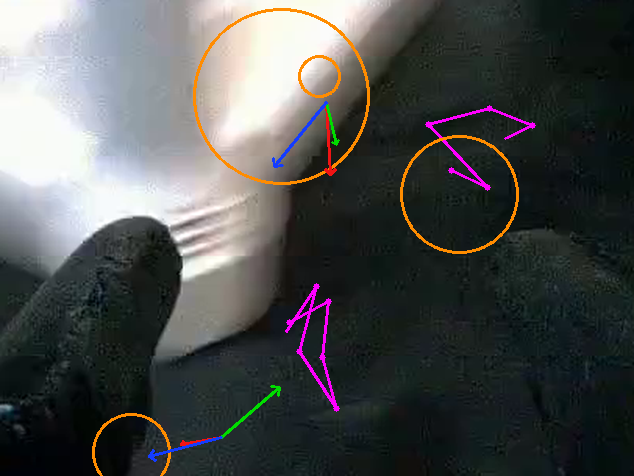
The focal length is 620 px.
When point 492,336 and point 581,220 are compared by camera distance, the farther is point 581,220.
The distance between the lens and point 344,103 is 289 mm.
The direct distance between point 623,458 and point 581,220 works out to 174 mm.
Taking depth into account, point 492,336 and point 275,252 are 77 mm apart.
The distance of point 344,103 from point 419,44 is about 80 mm.
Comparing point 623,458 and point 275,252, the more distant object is point 275,252.
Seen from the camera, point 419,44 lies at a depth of 340 mm.
